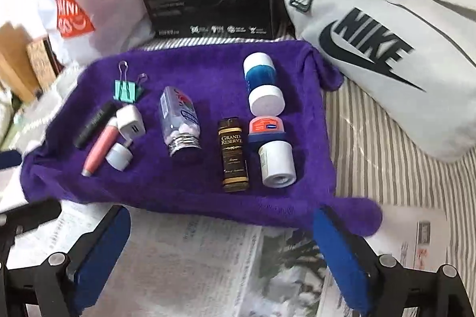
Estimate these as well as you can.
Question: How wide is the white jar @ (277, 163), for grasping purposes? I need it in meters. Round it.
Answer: approximately 0.03 meters

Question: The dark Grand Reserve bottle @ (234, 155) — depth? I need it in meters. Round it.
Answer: approximately 0.23 meters

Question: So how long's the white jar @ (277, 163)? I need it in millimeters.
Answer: approximately 41 millimeters

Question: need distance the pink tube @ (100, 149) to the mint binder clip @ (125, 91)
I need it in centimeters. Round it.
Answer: approximately 9 centimeters

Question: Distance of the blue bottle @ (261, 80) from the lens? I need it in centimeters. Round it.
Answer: approximately 25 centimeters

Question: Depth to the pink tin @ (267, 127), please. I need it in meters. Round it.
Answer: approximately 0.23 meters

